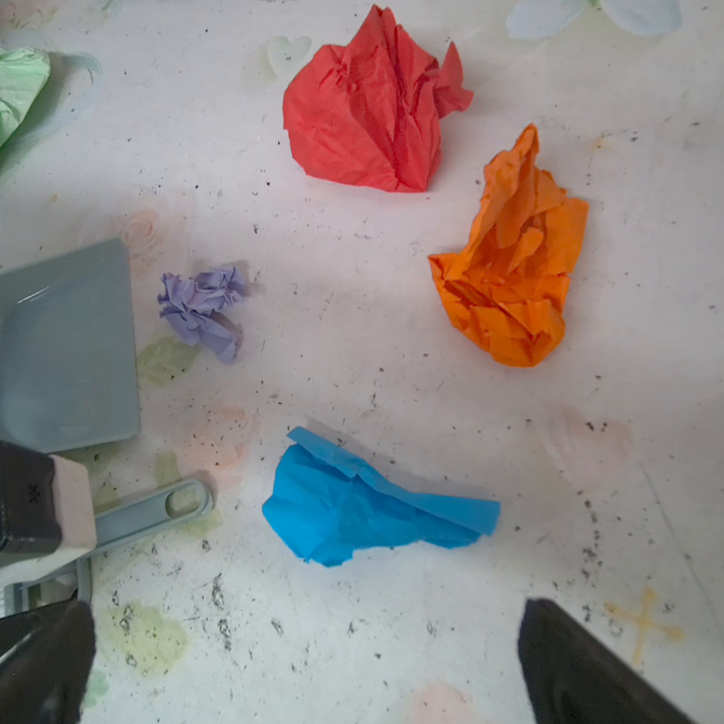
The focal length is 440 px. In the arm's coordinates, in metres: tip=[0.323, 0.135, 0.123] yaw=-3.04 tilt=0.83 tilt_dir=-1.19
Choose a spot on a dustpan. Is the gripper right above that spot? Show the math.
Dustpan: at (36, 383)
Spot straight below the gripper: (375, 574)
Error right in the image: about -0.213 m
Error up in the image: about 0.103 m
Image right, in the arm's axes = (cos(yaw), sin(yaw)) = (cos(-3.04), sin(-3.04)) = (-0.995, -0.101)
Image up, in the arm's axes = (-sin(yaw), cos(yaw)) = (0.101, -0.995)
Move = error right * image right + error up * image up = -0.213 * (-0.995, -0.101) + 0.103 * (0.101, -0.995) = (0.222, -0.081) m
Goal = tip + move = (0.323, 0.135) + (0.222, -0.081) = (0.545, 0.054) m
Length of the move = sqrt(0.222^2 + (-0.081)^2) = 0.236 m
Lined up (within 0.02 m)? 0.236 >= 0.02, so no
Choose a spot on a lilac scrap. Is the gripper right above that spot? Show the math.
Lilac scrap: at (192, 299)
Spot straight below the gripper: (375, 574)
Error right in the image: about -0.089 m
Error up in the image: about 0.130 m
Image right, in the arm's axes = (cos(yaw), sin(yaw)) = (cos(-3.04), sin(-3.04)) = (-0.995, -0.101)
Image up, in the arm's axes = (-sin(yaw), cos(yaw)) = (0.101, -0.995)
Move = error right * image right + error up * image up = -0.089 * (-0.995, -0.101) + 0.130 * (0.101, -0.995) = (0.102, -0.120) m
Goal = tip + move = (0.323, 0.135) + (0.102, -0.120) = (0.425, 0.015) m
Length of the move = sqrt(0.102^2 + (-0.120)^2) = 0.157 m
Lined up (within 0.02 m)? 0.157 >= 0.02, so no
